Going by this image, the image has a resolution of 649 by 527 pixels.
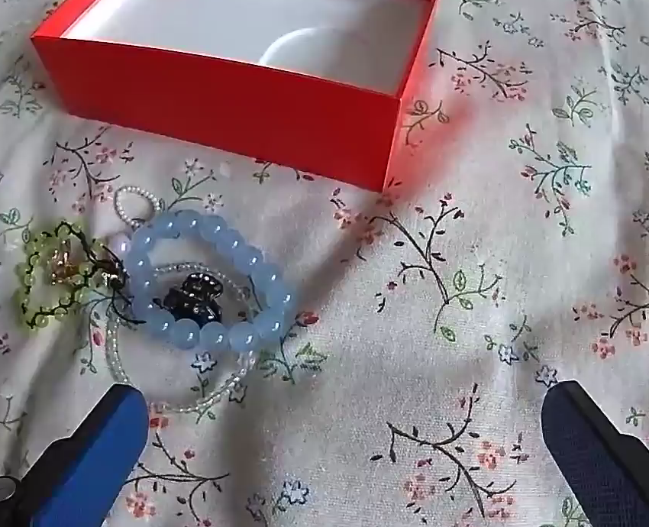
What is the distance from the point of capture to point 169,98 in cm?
18.6

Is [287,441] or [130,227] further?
[130,227]

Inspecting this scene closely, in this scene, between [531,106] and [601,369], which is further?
[531,106]

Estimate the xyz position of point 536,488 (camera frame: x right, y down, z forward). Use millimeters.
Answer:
(77, 84, 147)

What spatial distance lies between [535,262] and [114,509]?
0.649ft

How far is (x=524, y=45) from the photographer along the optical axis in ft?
0.788

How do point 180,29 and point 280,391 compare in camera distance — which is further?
point 180,29

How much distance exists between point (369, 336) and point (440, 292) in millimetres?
33

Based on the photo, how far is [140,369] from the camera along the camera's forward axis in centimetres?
17.5

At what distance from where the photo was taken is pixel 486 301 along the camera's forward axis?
182 millimetres

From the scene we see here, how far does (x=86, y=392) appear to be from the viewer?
0.549ft

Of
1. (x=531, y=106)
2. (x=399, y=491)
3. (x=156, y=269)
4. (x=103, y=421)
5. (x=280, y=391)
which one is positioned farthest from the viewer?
(x=531, y=106)

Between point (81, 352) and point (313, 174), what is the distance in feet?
0.415

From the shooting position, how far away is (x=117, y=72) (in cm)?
18.1

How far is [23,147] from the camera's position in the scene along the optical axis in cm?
21.4

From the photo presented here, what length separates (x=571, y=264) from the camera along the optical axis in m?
0.187

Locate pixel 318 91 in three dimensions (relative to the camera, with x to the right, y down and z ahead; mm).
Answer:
(-3, -61, 161)

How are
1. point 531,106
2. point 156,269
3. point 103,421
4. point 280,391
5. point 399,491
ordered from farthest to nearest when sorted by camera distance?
1. point 531,106
2. point 156,269
3. point 280,391
4. point 399,491
5. point 103,421

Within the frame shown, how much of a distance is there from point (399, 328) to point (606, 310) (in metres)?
0.093

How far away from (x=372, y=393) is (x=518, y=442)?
5.8cm

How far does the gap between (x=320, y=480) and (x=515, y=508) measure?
72 mm

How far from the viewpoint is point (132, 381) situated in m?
0.173

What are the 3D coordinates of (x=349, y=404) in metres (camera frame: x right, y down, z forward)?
(0.009, 0.051, 0.164)
